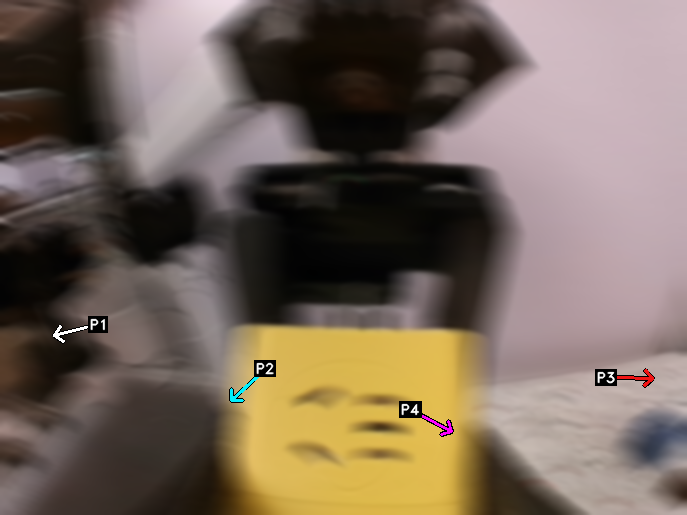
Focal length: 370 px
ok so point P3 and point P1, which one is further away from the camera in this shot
point P1
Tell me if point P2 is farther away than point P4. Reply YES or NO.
YES
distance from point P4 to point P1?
121.2 inches
